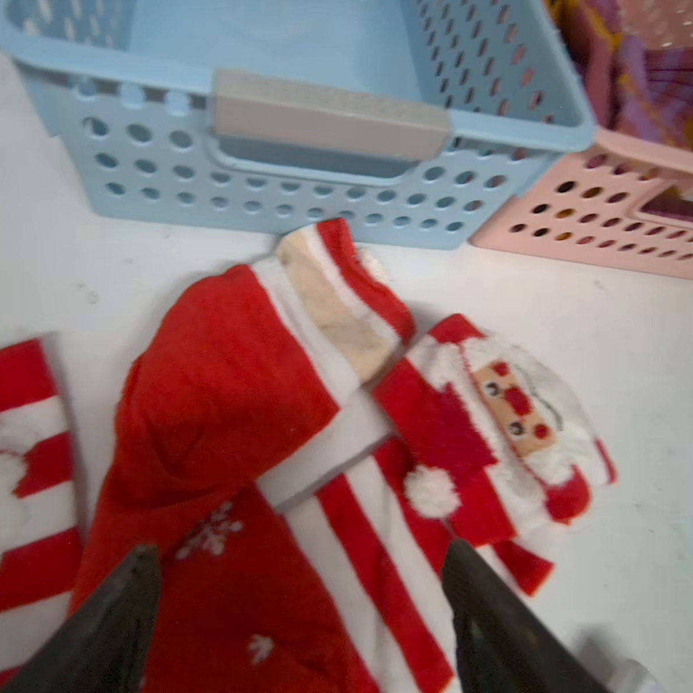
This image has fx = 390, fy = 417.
### If you faced the camera, which of your ears, right or left, would be farther from the light-blue basket at 123,66?
(A) right
(B) left
B

### A puck slides from the light-blue basket at 123,66 horizontally toward the left border of the image. Will it go over the image's central vertical line?
(A) yes
(B) no
B

